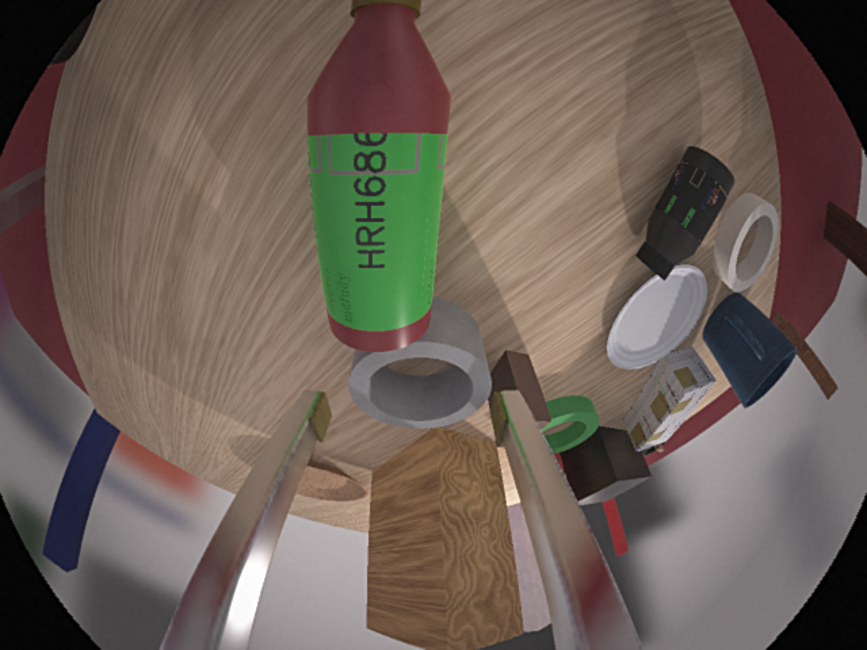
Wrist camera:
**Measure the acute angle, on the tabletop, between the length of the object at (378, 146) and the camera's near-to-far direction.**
Approximately 7°

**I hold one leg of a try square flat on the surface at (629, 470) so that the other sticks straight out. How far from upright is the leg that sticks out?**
Approximately 90°

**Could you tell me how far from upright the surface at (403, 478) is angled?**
Approximately 0°

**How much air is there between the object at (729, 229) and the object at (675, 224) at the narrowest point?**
Approximately 6 cm

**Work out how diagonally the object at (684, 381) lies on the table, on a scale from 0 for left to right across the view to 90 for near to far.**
Approximately 82°

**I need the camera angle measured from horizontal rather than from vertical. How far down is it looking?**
Approximately 50°

